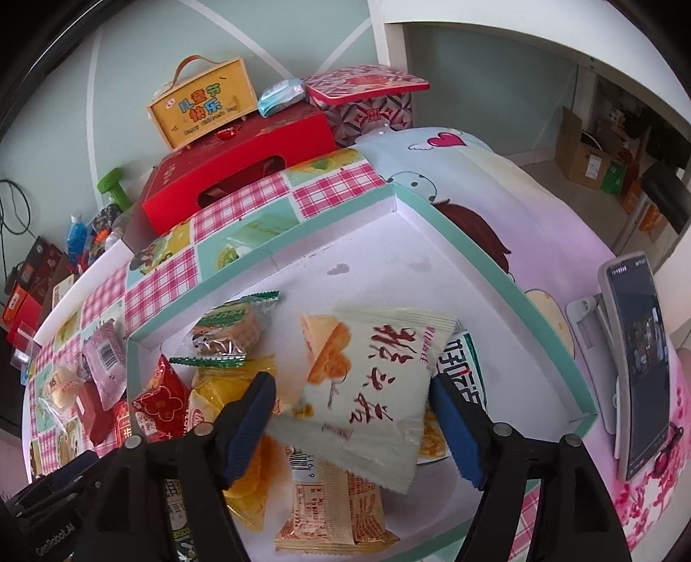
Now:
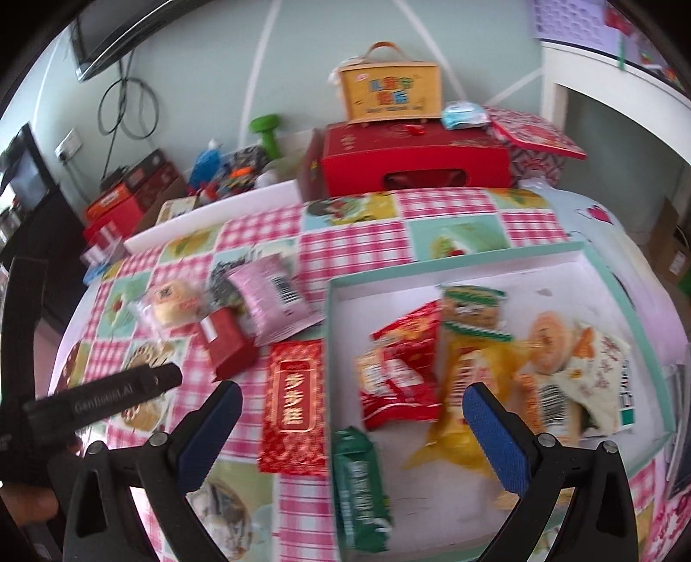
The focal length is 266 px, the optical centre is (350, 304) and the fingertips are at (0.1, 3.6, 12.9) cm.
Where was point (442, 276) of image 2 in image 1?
[218, 296]
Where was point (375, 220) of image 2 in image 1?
[173, 255]
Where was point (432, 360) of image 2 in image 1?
[178, 405]
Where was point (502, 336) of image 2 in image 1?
[237, 359]
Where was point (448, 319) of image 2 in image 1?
[188, 354]
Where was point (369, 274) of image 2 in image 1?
[156, 319]
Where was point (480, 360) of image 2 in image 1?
[193, 400]
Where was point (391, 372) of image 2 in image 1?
[137, 424]
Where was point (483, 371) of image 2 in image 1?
[197, 413]
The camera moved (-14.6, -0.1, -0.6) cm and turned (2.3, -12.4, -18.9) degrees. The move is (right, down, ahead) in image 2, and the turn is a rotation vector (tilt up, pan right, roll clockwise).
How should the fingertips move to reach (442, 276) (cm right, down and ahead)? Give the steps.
Same point in image 1: (218, 296)
Lens distortion: too large to triangulate
Estimated depth ≈ 23.3 cm
Right of the camera ≈ 8.4 cm
Down from the camera ≈ -2.6 cm
Offset = (right, down, depth) - fingertips = (8.4, -2.6, 23.3) - (0.1, 3.6, 12.9) = (8.3, -6.2, 10.4) cm
Would the fingertips close on that exact spot? no
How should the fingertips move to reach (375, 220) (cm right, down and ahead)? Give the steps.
Same point in image 1: (173, 255)
Lens distortion: too large to triangulate
Estimated depth ≈ 29.7 cm
Right of the camera ≈ 3.0 cm
Down from the camera ≈ -9.8 cm
Offset = (right, down, depth) - fingertips = (3.0, -9.8, 29.7) - (0.1, 3.6, 12.9) = (2.9, -13.4, 16.8) cm
Would the fingertips close on that exact spot? no
